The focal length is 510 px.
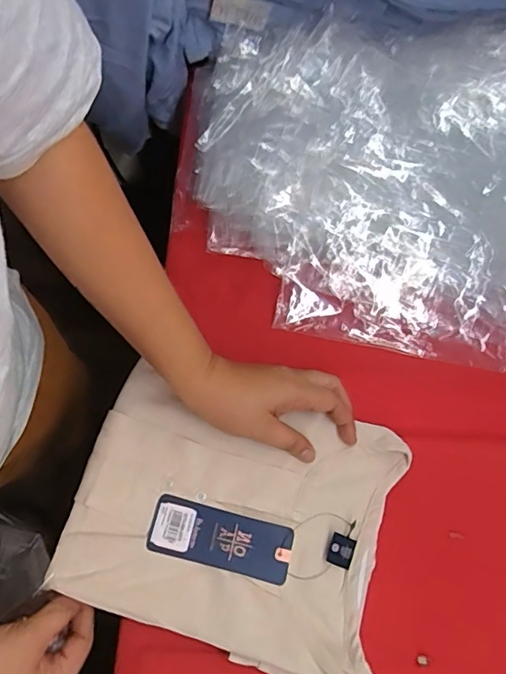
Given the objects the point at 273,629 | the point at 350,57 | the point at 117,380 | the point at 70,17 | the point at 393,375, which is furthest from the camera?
the point at 117,380

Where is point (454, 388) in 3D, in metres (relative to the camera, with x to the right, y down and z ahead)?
(0.203, 0.053, 0.524)

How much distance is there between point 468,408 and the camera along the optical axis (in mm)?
516

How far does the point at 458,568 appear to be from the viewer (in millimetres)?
462

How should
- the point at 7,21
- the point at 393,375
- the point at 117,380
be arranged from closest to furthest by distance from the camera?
1. the point at 7,21
2. the point at 393,375
3. the point at 117,380

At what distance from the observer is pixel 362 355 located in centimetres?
53.8

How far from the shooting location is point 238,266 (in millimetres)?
569

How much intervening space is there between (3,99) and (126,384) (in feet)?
0.90

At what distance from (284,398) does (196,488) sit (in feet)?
0.38

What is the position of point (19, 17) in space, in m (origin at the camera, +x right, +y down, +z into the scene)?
(-0.125, -0.172, 0.266)

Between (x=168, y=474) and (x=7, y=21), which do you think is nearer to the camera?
(x=7, y=21)

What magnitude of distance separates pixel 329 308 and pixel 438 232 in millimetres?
148

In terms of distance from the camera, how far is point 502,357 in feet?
1.76

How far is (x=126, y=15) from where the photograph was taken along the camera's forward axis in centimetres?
56.9

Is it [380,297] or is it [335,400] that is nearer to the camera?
[335,400]

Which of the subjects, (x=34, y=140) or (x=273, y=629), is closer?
(x=34, y=140)

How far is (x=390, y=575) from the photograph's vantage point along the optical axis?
460mm

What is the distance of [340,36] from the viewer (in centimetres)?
61.6

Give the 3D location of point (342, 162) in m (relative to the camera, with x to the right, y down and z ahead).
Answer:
(0.101, -0.201, 0.585)

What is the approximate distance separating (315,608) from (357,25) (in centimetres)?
65.3

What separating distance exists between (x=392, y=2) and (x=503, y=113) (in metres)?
0.19

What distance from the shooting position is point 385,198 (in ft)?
1.88

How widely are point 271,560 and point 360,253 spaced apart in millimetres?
325
